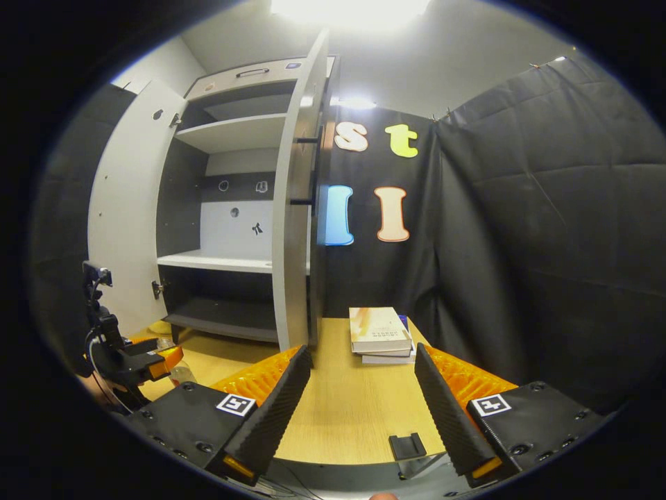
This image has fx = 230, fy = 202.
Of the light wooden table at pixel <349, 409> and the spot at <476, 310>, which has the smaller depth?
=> The light wooden table at pixel <349, 409>, I think.
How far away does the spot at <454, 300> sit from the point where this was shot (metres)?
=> About 0.903m.
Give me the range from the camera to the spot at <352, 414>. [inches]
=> Roughly 15.7in.
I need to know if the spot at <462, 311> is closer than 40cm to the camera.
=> No
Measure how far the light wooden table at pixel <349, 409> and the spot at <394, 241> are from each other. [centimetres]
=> approx 85.5cm
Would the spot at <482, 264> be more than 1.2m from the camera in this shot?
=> No
